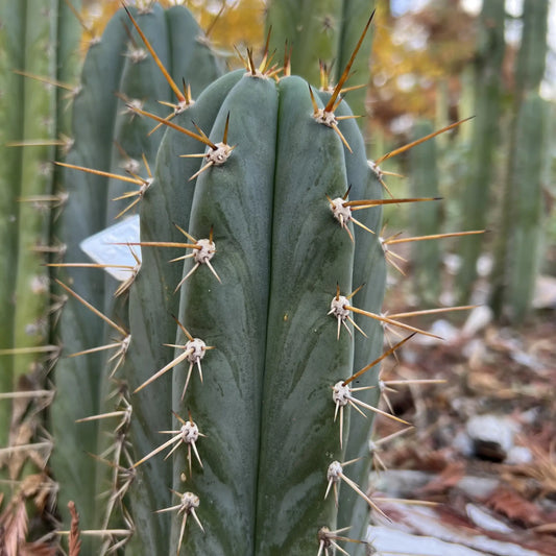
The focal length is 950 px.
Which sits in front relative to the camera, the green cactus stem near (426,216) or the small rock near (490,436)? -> The small rock.
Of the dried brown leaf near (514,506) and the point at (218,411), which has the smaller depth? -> The point at (218,411).
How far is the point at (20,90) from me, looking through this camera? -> 838 millimeters.
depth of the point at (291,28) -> 889 millimeters.
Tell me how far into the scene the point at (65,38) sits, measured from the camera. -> 885 millimeters.
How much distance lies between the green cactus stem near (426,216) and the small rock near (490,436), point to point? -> 945 millimeters.
